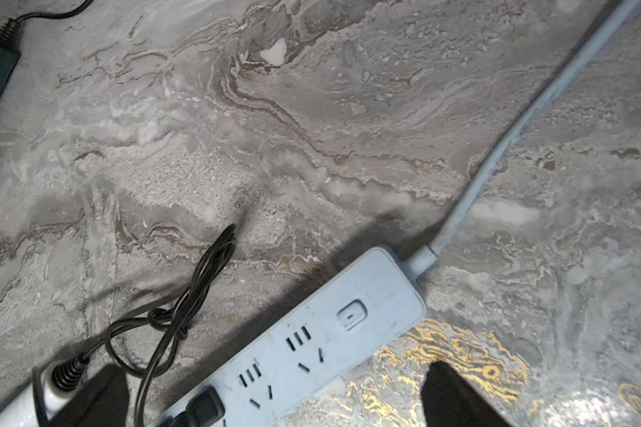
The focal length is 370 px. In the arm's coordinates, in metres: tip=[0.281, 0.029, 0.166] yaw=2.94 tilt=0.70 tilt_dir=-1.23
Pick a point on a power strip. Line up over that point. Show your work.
Power strip: at (373, 310)
Going straight down, the gripper lands at: (370, 296)
Error right in the image ≈ 0.001 m
Error up in the image ≈ -0.007 m
Image right, in the arm's axes = (cos(yaw), sin(yaw)) = (cos(2.94), sin(2.94)) = (-0.980, 0.200)
Image up, in the arm's axes = (-sin(yaw), cos(yaw)) = (-0.200, -0.980)
Move = error right × image right + error up × image up = 0.001 × (-0.980, 0.200) + (-0.007) × (-0.200, -0.980) = (0.000, 0.007) m
Target = tip + move = (0.281, 0.029) + (0.000, 0.007) = (0.281, 0.036) m
Length of the move = √(0.000² + 0.007²) = 0.007 m
Lined up before the move (within 0.02 m)? 0.007 < 0.02, so yes
